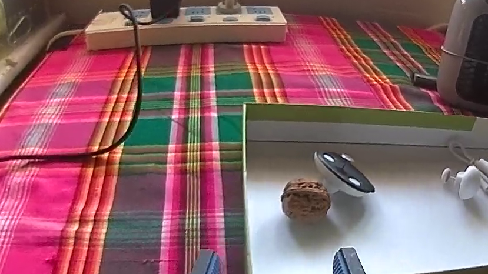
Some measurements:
When adding a border on one side to centre the box @ column 421, row 243, which side gets the border, right or left? -> Right.
Should the camera pan right to bring the box @ column 421, row 243 to the centre of the shot? -> Yes.
